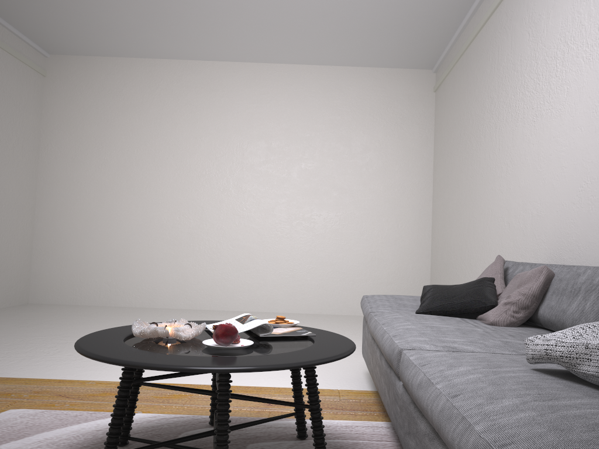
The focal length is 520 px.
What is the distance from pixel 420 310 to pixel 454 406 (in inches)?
60.4

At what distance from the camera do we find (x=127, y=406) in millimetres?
1578

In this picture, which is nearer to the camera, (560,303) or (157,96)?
(560,303)

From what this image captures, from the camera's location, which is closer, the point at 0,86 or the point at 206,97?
the point at 0,86

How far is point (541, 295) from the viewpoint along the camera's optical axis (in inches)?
95.9

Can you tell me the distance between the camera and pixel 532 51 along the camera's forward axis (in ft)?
12.0

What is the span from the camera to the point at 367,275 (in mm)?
6601

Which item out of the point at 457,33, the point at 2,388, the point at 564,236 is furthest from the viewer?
the point at 457,33

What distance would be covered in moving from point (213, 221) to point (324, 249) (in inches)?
57.7

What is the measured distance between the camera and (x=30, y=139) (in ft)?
21.1

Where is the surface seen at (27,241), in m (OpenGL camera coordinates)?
(-3.65, -0.21, -6.47)

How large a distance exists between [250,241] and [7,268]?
9.32 ft

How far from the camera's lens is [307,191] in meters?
6.66

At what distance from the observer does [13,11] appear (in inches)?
217

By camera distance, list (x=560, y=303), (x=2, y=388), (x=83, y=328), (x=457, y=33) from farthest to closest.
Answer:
(x=457, y=33)
(x=83, y=328)
(x=2, y=388)
(x=560, y=303)

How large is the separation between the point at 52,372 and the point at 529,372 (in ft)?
9.13

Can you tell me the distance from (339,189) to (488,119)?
98.0 inches

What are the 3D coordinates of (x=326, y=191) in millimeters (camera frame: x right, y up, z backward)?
(75, 432, -6658)

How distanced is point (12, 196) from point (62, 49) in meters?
1.97

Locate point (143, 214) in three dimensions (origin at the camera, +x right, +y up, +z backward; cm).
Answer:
(-226, 13, -662)

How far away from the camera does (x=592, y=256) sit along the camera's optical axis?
9.01ft

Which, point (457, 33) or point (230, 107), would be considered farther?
point (230, 107)

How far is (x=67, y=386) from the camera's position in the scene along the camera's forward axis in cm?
274
